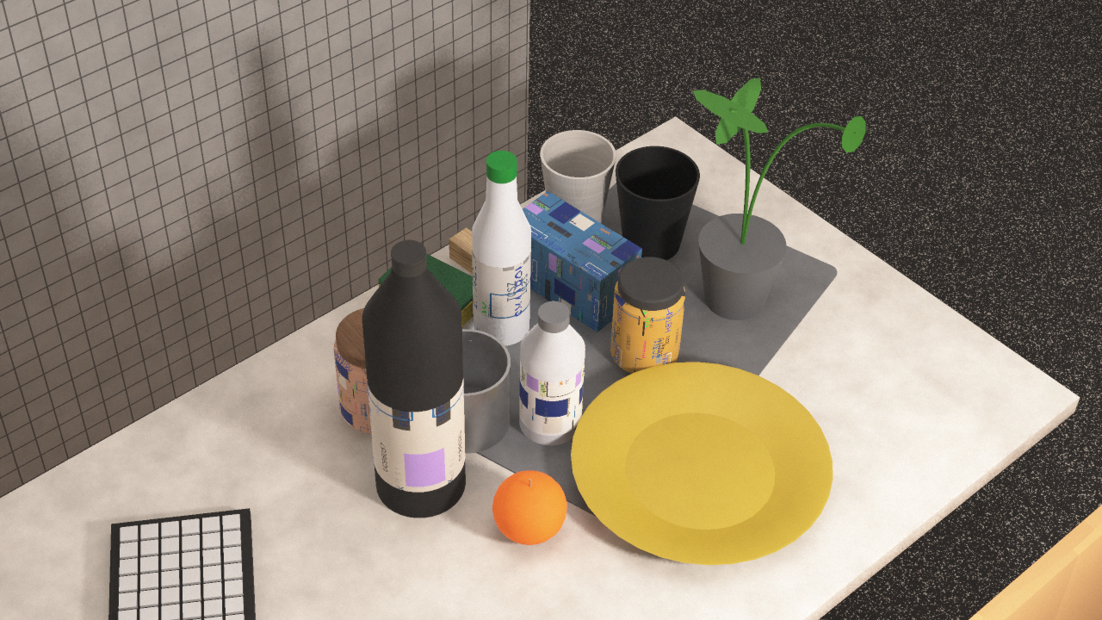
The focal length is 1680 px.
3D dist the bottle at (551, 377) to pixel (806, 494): 0.3 m
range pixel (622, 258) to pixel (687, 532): 0.3 m
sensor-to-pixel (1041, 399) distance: 1.7 m
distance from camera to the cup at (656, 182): 1.9 m
